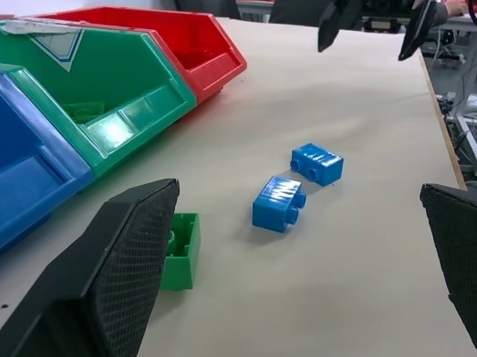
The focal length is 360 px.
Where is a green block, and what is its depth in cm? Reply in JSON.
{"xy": [181, 262], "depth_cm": 15.2}
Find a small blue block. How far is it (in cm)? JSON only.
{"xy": [318, 165], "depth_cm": 24.3}
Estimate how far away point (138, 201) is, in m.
0.076
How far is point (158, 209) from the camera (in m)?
0.084
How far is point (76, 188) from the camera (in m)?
0.179
